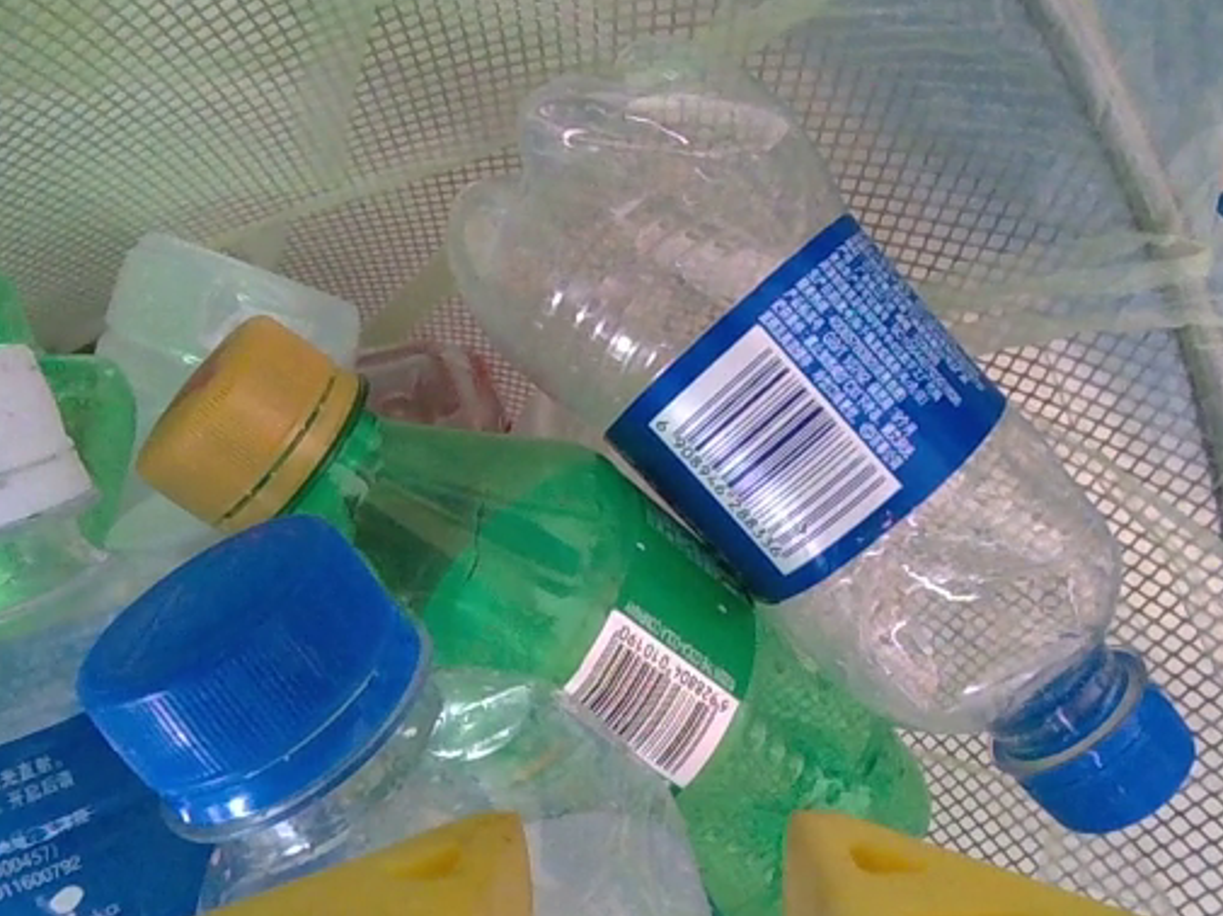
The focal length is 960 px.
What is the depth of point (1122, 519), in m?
0.180
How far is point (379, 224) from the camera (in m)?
0.220
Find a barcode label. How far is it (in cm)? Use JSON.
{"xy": [650, 696], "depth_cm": 14.4}
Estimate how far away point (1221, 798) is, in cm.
17.3
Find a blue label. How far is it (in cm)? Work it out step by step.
Location: (827, 401)
Edges: (694, 522), (931, 314)
Size in the image = √((931 - 694)² + (522 - 314)²) = 315 px
True size ≈ 4.9 cm
Depth = focal length · true size / size in the image = 960 · 4.9 / 315 = 14.9 cm
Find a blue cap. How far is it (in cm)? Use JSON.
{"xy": [267, 665], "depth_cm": 9.3}
